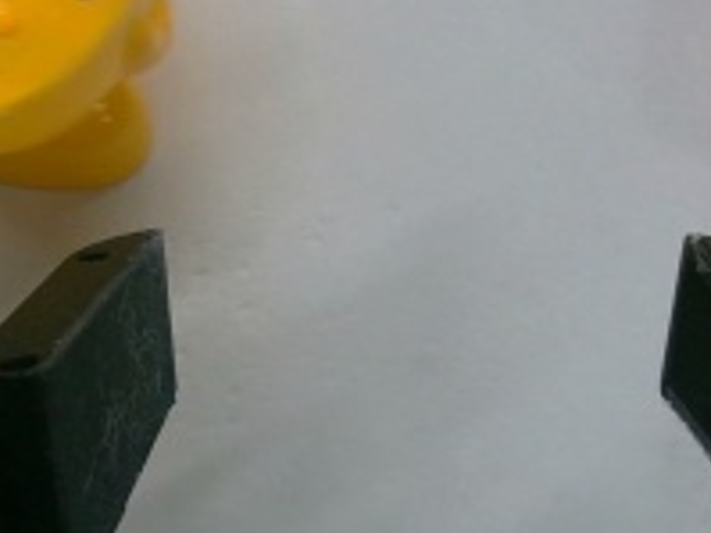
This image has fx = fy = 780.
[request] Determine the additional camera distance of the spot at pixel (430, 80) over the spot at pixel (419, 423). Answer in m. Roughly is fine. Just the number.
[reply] 0.04
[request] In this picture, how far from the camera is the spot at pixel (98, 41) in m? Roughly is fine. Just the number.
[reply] 0.12
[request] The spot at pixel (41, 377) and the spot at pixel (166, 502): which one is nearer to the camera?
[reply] spot at pixel (41, 377)
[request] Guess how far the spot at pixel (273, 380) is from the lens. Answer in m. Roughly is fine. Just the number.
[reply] 0.16
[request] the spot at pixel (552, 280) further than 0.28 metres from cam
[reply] no
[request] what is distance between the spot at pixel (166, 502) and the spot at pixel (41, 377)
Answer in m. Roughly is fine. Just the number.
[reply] 0.08
